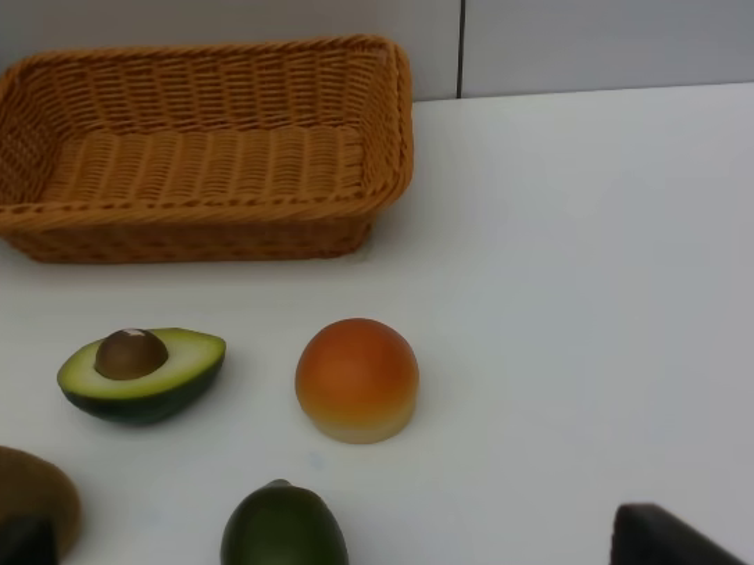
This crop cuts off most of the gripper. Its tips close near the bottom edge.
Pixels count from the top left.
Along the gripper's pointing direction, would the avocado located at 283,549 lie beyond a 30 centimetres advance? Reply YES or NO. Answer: NO
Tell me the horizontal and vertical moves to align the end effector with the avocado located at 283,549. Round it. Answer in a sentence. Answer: Shift it 1 centimetre left and 15 centimetres down.
